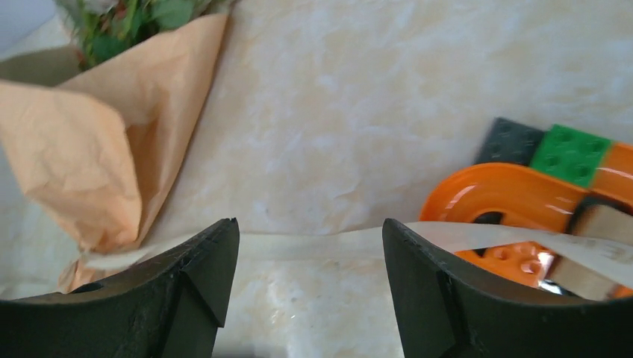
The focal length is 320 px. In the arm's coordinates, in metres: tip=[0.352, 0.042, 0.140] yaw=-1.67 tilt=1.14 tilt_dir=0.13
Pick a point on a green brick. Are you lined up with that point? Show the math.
Green brick: pixel (570, 153)
Going straight down, the gripper lands at: (377, 238)
Offset right in the image ≈ 0.127 m
Offset up in the image ≈ 0.047 m
Image right, in the arm's axes = (cos(yaw), sin(yaw)) = (cos(-1.67), sin(-1.67)) = (-0.099, -0.995)
Image up, in the arm's axes = (-sin(yaw), cos(yaw)) = (0.995, -0.099)
Move = offset right × image right + offset up × image up = 0.127 × (-0.099, -0.995) + 0.047 × (0.995, -0.099) = (0.034, -0.131) m
Goal = tip + move = (0.352, 0.042) + (0.034, -0.131) = (0.386, -0.089) m
Length of the move = √(0.034² + (-0.131)²) = 0.135 m
Lined up (within 0.02 m)? 0.135 ≥ 0.02, so no
